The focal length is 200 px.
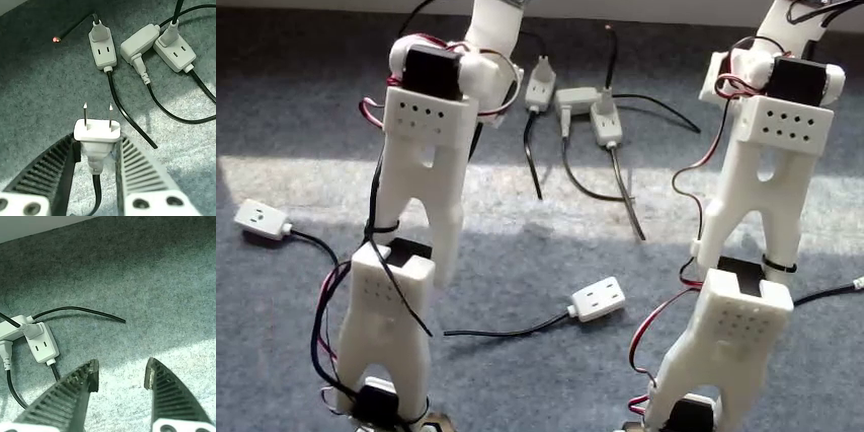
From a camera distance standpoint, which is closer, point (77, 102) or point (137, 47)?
point (137, 47)

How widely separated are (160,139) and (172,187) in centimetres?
18.6

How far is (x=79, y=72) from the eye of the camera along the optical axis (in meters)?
0.287

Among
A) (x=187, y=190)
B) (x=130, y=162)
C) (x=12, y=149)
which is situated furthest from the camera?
(x=12, y=149)

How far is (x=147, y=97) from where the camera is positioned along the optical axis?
274mm

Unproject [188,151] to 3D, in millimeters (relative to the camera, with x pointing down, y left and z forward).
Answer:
(54, -100, 260)

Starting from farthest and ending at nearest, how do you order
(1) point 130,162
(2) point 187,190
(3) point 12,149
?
(3) point 12,149 → (2) point 187,190 → (1) point 130,162

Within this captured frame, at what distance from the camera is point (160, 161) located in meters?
0.260

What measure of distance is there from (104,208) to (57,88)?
0.171m

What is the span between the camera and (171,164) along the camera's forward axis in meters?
0.259

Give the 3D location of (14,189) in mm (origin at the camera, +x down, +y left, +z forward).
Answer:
(33, 38, 80)

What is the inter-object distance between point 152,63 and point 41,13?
184mm

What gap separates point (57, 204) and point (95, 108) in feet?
0.657

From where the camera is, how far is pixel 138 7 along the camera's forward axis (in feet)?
0.958

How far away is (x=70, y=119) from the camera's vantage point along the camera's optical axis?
0.278 meters

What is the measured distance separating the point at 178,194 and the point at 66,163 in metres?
0.053

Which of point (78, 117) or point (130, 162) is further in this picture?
point (78, 117)

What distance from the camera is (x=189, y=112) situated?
0.874 feet

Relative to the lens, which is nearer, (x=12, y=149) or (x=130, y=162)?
(x=130, y=162)

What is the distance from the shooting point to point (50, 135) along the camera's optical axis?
277 mm

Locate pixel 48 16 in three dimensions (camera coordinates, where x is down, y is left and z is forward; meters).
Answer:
(-0.138, 0.090, 0.303)

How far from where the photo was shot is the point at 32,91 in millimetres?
289
